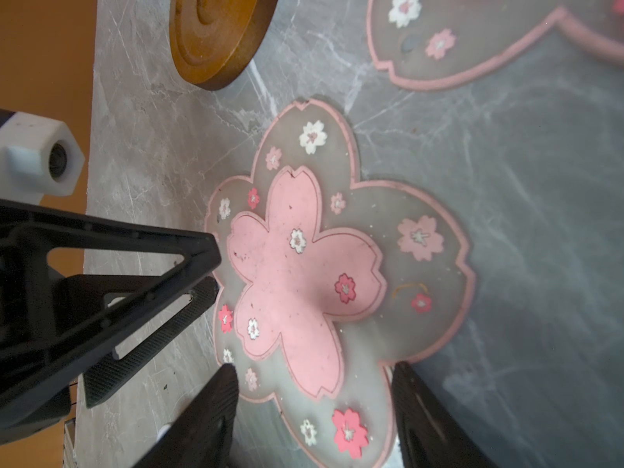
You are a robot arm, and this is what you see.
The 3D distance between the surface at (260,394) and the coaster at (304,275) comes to 0.07 m.
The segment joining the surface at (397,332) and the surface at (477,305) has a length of 0.03 m.
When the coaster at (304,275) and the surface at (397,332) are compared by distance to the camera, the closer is the surface at (397,332).
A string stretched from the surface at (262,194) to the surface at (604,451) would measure 0.15 m.
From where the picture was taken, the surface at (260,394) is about 0.15 m away.
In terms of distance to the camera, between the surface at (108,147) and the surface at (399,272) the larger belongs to the surface at (108,147).
